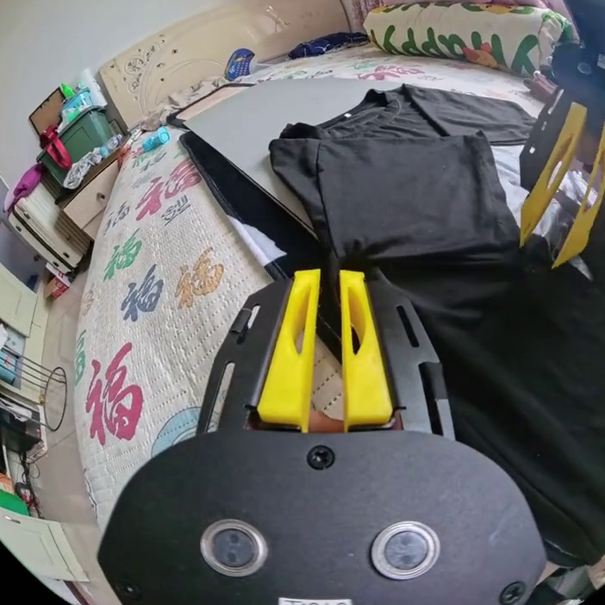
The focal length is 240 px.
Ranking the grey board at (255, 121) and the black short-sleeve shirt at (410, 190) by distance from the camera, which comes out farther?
The grey board is further.
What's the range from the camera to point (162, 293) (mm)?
387 mm, roughly.
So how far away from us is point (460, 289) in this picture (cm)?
I'd say 22.0 cm.
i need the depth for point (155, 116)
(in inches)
Roughly 55.6 in from the viewpoint.
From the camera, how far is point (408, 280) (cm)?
It's about 24.5 cm away.
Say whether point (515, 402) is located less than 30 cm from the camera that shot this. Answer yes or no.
yes
